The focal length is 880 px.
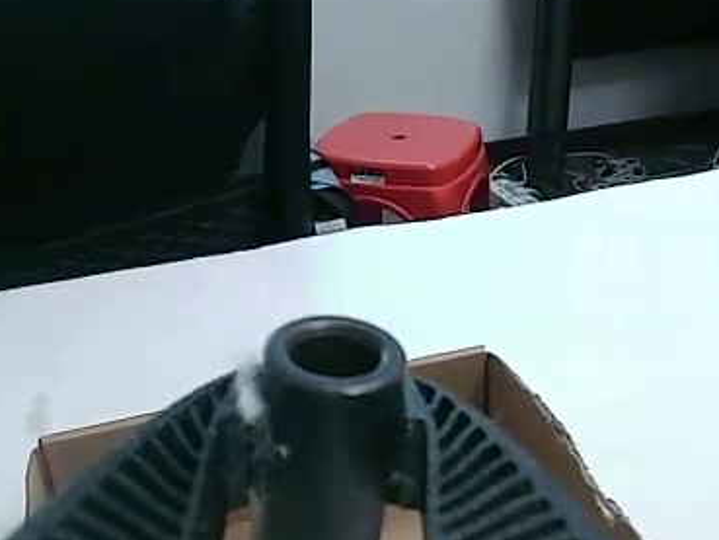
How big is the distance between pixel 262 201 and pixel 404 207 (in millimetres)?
608

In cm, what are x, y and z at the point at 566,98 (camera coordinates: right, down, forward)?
(45.5, -37.8, 193.3)

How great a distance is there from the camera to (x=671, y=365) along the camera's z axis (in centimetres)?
37.2

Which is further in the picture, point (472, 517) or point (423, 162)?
point (423, 162)

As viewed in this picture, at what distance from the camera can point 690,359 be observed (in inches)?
14.81

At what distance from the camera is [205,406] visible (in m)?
0.122

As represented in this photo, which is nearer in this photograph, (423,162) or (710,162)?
(423,162)

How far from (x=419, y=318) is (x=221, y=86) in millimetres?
303

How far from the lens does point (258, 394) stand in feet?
0.400

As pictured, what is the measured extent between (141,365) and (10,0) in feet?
0.844

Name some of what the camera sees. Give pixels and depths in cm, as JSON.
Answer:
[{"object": "black sleeve", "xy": [330, 457], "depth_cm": 11.8}]

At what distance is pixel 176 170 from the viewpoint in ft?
2.221

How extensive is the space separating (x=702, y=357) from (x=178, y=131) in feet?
1.365

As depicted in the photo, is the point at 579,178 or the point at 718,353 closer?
the point at 718,353

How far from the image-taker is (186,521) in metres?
0.098

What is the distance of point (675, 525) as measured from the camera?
294 millimetres

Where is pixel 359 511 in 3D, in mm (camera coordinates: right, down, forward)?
(0, 34, 125)

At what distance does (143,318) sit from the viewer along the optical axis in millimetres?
428
